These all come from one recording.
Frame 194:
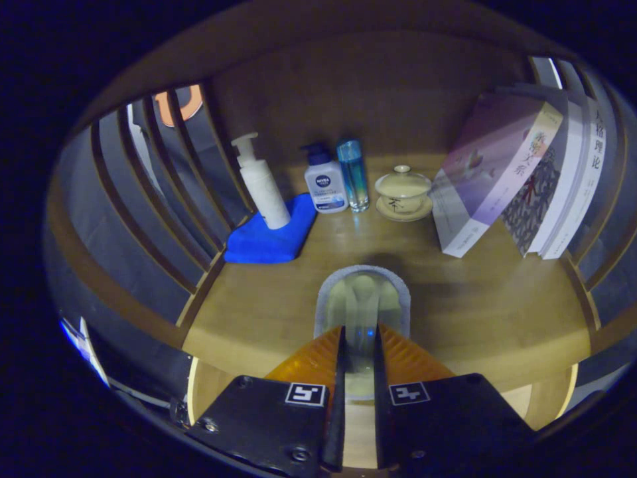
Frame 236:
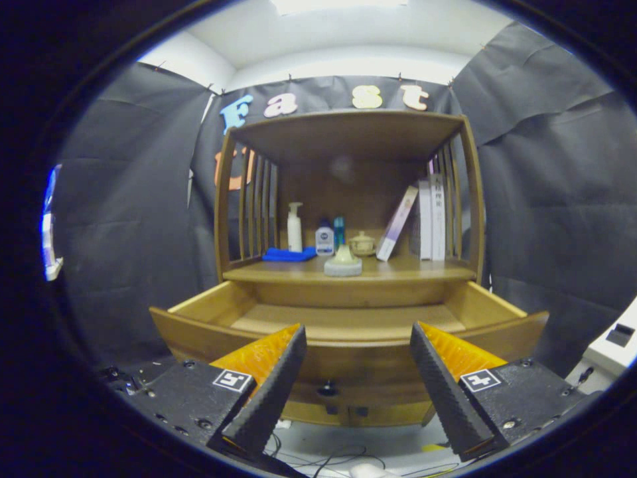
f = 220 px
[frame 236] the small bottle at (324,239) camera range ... 72.9 cm.
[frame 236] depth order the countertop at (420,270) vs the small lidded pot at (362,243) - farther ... The small lidded pot.
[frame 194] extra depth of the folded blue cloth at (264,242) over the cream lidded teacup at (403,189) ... 5.9 cm.
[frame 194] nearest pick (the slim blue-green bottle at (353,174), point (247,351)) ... Point (247,351).
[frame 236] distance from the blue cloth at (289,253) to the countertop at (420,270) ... 37.9 cm.
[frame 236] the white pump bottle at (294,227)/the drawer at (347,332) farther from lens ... The white pump bottle.
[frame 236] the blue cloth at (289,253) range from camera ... 64.6 cm.
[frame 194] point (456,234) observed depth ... 21.4 cm.
